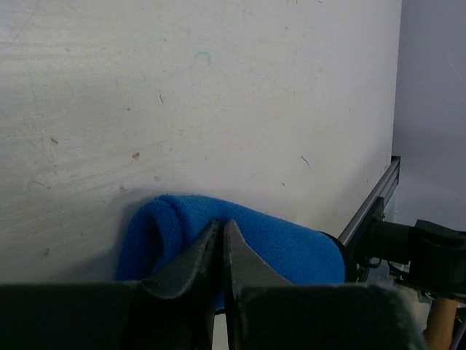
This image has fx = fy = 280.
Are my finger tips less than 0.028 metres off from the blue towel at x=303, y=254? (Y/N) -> N
